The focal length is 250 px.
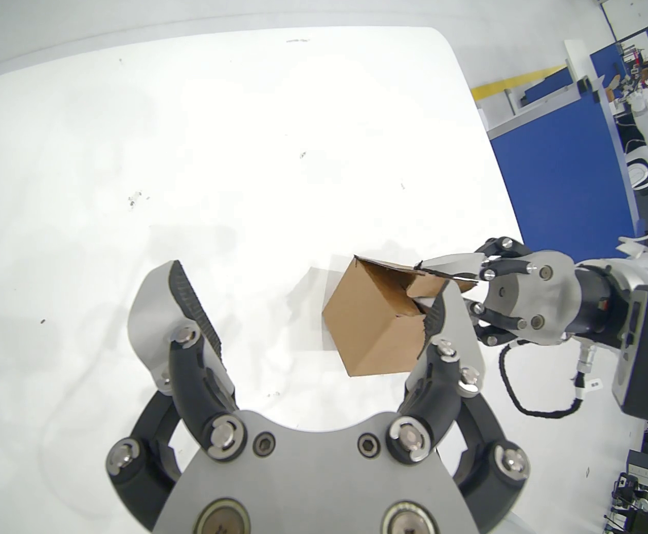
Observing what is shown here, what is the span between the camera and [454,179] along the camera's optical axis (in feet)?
1.414

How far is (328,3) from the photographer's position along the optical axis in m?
1.263

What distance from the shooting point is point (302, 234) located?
275 mm

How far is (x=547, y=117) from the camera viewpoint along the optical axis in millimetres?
772

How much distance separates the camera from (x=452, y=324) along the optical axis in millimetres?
95

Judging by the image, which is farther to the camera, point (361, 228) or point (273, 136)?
point (361, 228)

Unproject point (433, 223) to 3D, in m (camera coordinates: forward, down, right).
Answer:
(0.392, -0.068, 0.172)

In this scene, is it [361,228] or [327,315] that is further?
[361,228]

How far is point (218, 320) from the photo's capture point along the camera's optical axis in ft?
0.731

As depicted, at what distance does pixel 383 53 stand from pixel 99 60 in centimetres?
36.7

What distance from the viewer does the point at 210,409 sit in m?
0.063

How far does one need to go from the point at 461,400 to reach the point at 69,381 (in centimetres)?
25.6

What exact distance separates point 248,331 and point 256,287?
1.72 inches

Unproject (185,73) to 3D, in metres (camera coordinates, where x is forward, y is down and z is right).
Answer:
(0.227, -0.187, -0.133)

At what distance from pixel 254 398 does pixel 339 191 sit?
248 millimetres

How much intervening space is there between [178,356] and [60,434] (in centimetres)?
20.4

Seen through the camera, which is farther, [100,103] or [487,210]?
[487,210]

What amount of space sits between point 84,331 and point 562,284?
368 mm

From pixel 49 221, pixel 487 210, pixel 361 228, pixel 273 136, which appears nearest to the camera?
pixel 49 221

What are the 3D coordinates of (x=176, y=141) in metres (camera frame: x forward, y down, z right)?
(0.218, -0.115, -0.135)

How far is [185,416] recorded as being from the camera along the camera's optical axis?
6.1 centimetres

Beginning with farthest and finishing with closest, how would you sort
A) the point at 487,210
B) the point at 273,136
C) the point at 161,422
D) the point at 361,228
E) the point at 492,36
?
the point at 492,36
the point at 487,210
the point at 361,228
the point at 273,136
the point at 161,422

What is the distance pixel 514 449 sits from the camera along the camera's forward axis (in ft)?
0.217
